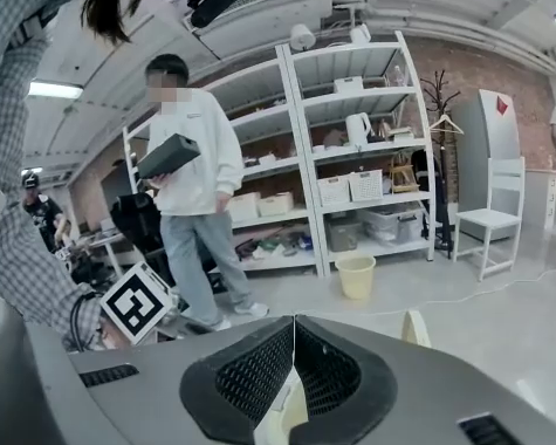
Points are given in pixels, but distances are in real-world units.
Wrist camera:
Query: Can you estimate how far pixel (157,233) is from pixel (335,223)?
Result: Around 1.58m.
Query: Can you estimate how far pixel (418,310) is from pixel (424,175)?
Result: Around 1.23m.
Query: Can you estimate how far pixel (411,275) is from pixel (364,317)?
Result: Around 0.61m.
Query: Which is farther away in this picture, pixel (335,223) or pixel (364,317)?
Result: That's pixel (335,223).
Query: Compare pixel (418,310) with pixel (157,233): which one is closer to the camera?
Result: Pixel (418,310) sits closer.
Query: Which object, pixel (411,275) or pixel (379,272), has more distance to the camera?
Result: I'd go with pixel (379,272).
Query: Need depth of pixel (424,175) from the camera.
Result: Roughly 1.33m.
